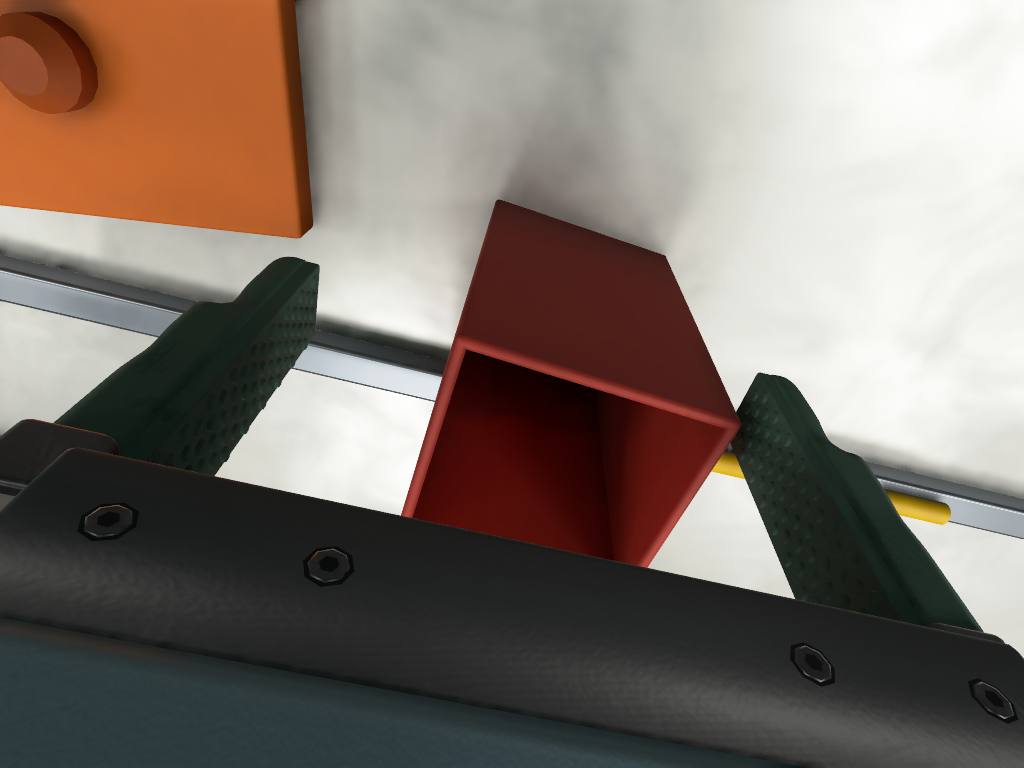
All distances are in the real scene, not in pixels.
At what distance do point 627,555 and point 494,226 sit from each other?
0.109m

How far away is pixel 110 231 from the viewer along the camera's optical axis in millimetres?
237

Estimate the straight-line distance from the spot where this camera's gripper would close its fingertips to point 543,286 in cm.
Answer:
2.3

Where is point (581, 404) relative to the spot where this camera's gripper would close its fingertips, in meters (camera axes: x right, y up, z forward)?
(0.023, -0.016, 0.095)

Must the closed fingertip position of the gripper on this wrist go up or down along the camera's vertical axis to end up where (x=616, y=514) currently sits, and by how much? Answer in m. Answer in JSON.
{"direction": "down", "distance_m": 0.049}

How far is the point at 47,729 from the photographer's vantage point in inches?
1.62

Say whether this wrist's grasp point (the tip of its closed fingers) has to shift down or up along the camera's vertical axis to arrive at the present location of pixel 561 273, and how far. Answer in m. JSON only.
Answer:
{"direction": "up", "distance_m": 0.025}

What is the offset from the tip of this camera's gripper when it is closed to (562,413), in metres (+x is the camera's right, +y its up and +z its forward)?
(0.014, -0.020, 0.085)

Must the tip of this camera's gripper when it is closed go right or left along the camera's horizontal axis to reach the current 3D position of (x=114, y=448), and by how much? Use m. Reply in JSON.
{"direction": "left", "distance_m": 0.057}

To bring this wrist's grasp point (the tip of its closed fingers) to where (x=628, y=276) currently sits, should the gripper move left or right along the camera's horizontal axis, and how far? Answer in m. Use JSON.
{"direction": "right", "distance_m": 0.032}

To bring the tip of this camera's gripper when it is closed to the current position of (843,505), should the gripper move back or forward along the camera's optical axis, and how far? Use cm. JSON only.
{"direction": "back", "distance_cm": 4.1}

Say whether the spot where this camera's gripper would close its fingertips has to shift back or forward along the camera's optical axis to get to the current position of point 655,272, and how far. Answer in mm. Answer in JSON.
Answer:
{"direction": "forward", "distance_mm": 54}

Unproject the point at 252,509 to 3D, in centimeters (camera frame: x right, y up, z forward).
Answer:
(-2.7, -1.3, 6.2)

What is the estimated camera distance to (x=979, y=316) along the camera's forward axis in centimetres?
23.5

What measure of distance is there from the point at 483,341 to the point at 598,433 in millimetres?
115

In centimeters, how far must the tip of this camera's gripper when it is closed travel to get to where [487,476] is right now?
5.8

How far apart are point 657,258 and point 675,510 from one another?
0.105 m

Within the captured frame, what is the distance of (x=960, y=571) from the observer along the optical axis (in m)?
0.308

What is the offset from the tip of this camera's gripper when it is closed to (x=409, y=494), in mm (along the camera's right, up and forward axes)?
(-32, -36, 1)

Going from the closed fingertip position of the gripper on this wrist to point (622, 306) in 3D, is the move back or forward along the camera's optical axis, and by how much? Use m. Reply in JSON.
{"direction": "forward", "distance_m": 0.019}
